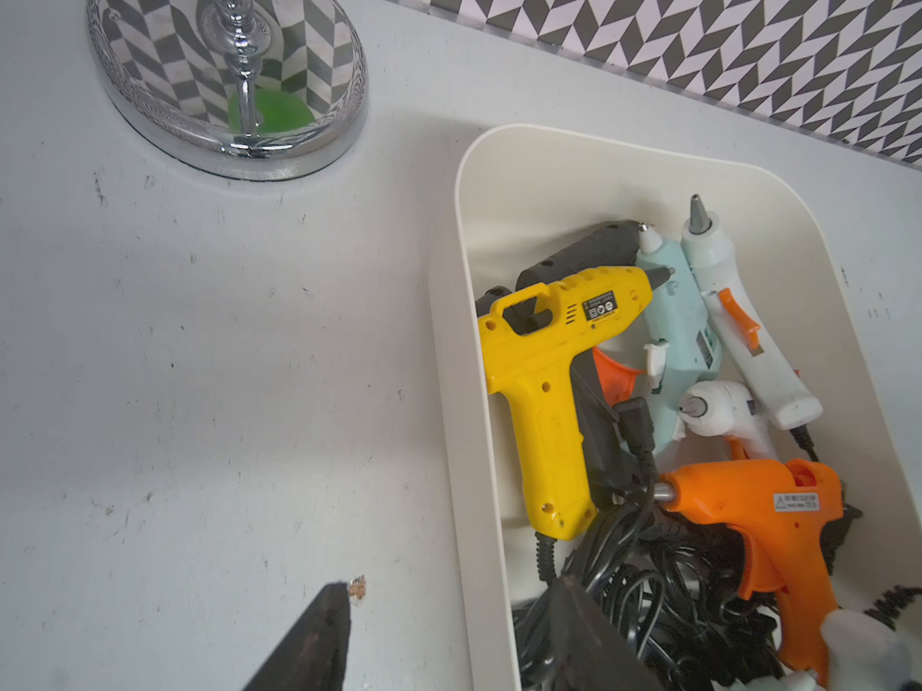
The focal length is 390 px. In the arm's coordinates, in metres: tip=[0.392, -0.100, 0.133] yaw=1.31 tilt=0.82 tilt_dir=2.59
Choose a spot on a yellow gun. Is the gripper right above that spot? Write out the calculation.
Yellow gun: at (600, 298)
Spot straight below the gripper: (347, 529)
Offset right in the image ≈ 0.120 m
Offset up in the image ≈ 0.110 m
Image right, in the arm's axes = (cos(yaw), sin(yaw)) = (cos(1.31), sin(1.31)) = (0.258, 0.966)
Image up, in the arm's axes = (-sin(yaw), cos(yaw)) = (-0.966, 0.258)
Move = offset right · image right + offset up · image up = 0.120 · (0.258, 0.966) + 0.110 · (-0.966, 0.258) = (-0.075, 0.144) m
Goal = tip + move = (0.392, -0.100) + (-0.075, 0.144) = (0.317, 0.044) m
Length of the move = √((-0.075)² + 0.144²) = 0.162 m
Lined up (within 0.02 m)? 0.162 ≥ 0.02, so no
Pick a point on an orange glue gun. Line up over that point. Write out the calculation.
Orange glue gun: at (777, 502)
Spot straight below the gripper: (347, 529)
Offset right in the image ≈ 0.220 m
Offset up in the image ≈ 0.012 m
Image right, in the arm's axes = (cos(yaw), sin(yaw)) = (cos(1.31), sin(1.31)) = (0.258, 0.966)
Image up, in the arm's axes = (-sin(yaw), cos(yaw)) = (-0.966, 0.258)
Move = offset right · image right + offset up · image up = 0.220 · (0.258, 0.966) + 0.012 · (-0.966, 0.258) = (0.045, 0.216) m
Goal = tip + move = (0.392, -0.100) + (0.045, 0.216) = (0.437, 0.116) m
Length of the move = √(0.045² + 0.216²) = 0.221 m
Lined up before the move (within 0.02 m)? 0.221 ≥ 0.02, so no
